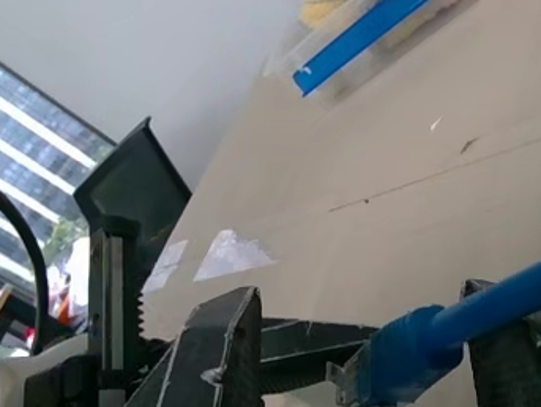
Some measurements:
<question>Is pixel 242,352 more distant from the camera than 200 millimeters?</question>
<answer>No.</answer>
<question>the depth at pixel 7,209 (mm)?</question>
<answer>243 millimeters.</answer>
<question>Pixel 462,74 is how far from the camera (mm)?</question>
<answer>406 millimeters.</answer>
